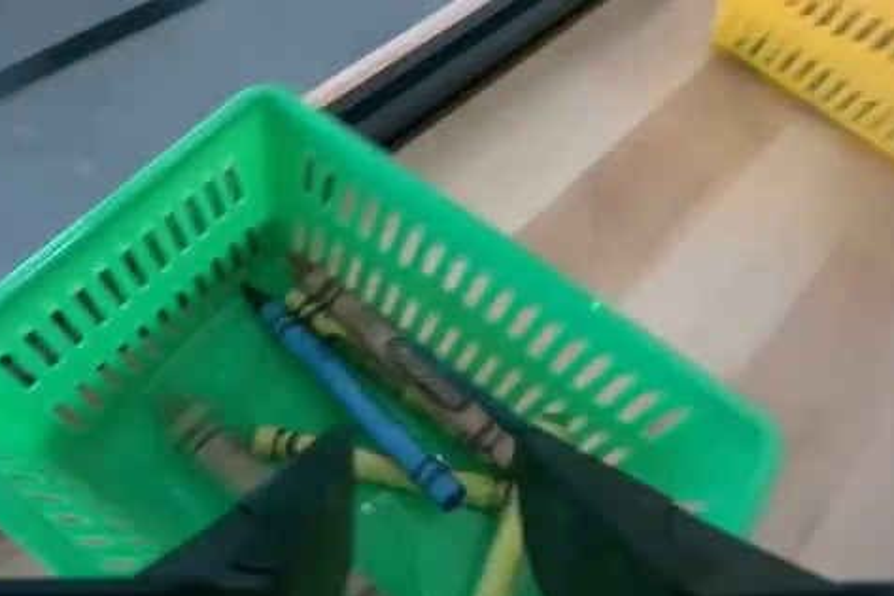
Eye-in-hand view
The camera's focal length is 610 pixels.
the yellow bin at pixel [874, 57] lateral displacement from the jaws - 0.174 m to the right
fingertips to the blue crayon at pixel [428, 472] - 0.051 m
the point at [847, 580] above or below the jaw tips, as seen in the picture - below
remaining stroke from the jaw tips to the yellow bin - 0.155 m
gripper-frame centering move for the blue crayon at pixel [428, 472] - 0.002 m to the right; 0.029 m down
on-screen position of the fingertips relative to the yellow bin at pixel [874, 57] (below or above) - below
